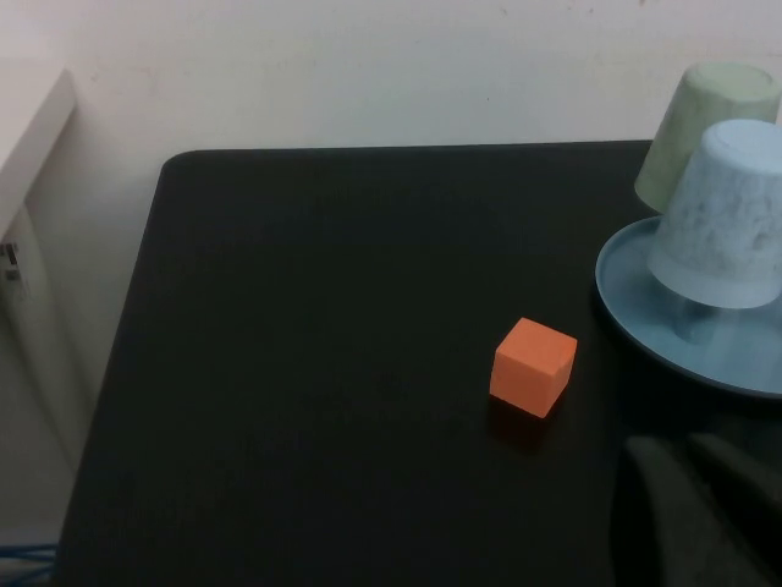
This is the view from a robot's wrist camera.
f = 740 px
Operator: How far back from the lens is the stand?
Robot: 503mm or so.
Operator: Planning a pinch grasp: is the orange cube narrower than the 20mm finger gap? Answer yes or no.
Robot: No
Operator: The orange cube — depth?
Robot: The depth is 424mm.
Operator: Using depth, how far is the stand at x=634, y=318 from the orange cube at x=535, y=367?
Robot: ~117mm
